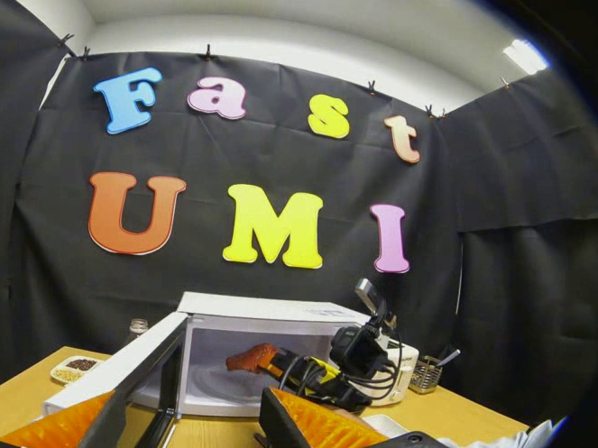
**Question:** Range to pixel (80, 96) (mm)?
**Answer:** 752

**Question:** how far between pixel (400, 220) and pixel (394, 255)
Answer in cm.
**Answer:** 16.0

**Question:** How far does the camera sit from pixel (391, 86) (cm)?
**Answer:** 138.6

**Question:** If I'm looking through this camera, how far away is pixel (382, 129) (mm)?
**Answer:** 1249

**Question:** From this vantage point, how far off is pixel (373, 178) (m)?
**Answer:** 1.150

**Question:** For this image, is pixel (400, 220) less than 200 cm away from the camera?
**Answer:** yep

